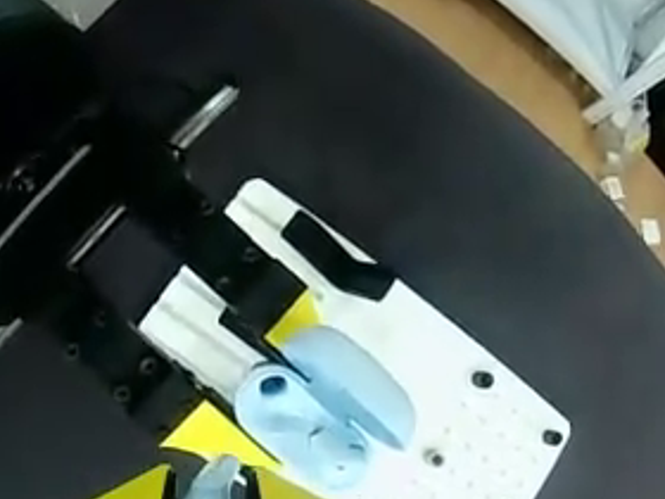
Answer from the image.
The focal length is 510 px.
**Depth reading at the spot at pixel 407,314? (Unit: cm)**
31.8 cm

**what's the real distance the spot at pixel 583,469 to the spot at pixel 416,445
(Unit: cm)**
16.3 cm

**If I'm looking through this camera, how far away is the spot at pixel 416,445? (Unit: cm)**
30.4 cm

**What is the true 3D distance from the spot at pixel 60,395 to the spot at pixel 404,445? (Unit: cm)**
22.0 cm

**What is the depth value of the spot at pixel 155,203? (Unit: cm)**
14.6 cm

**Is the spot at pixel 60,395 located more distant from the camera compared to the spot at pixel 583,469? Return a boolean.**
False

